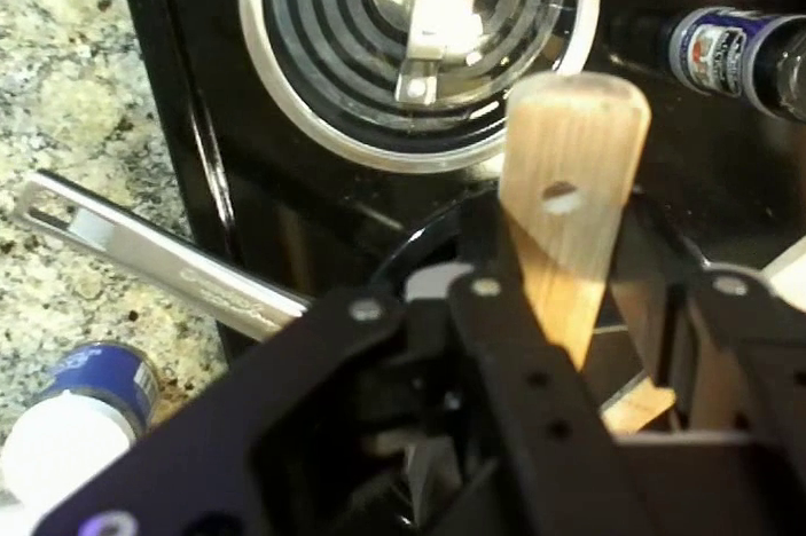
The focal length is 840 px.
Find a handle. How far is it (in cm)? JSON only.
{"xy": [578, 118], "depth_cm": 14.9}
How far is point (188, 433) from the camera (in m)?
0.095
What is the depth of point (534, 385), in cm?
9.7
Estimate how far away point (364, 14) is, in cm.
42.1
